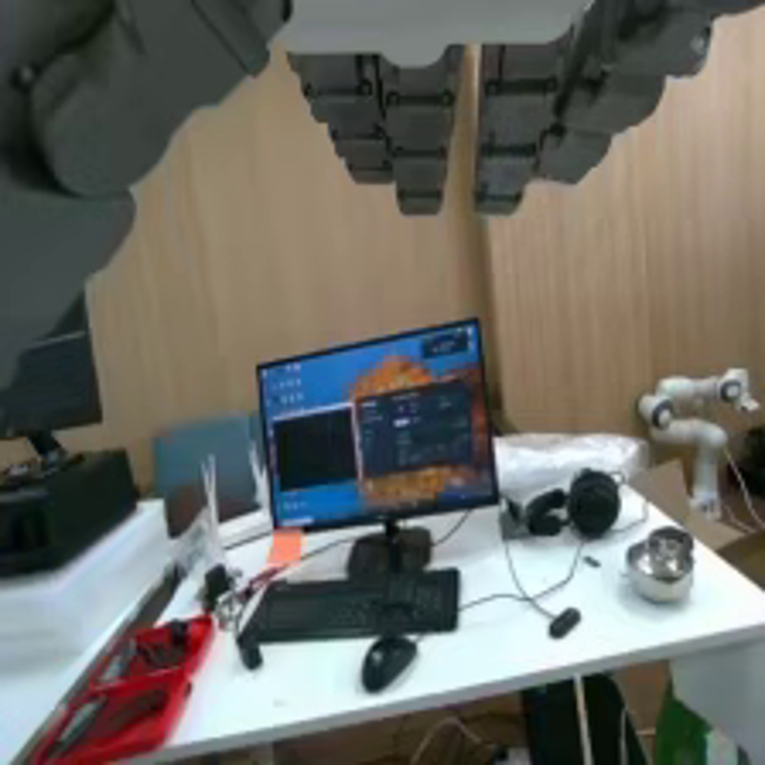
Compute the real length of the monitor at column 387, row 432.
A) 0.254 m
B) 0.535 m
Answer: B
